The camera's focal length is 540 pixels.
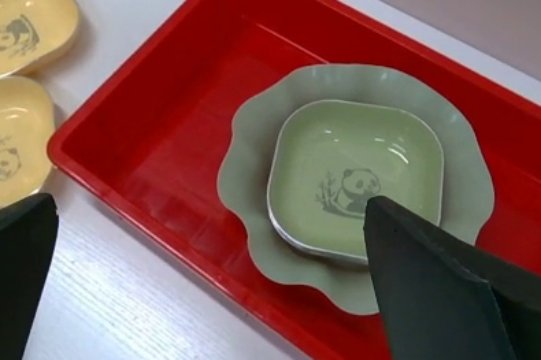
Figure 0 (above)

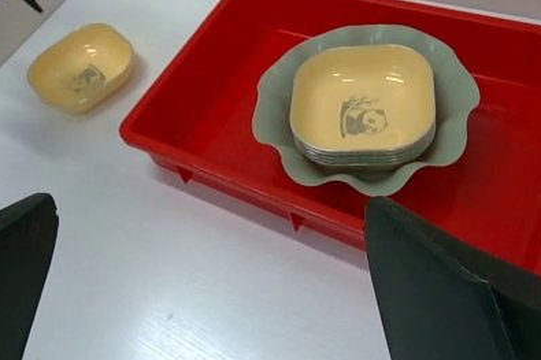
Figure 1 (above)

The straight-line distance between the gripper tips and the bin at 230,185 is thirty-eight centimetres.
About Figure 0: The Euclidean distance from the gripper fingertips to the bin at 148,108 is forty centimetres.
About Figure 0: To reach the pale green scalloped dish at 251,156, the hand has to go right.
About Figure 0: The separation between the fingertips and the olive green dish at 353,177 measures thirty-six centimetres.
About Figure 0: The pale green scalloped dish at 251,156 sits forty-seven centimetres from the camera.
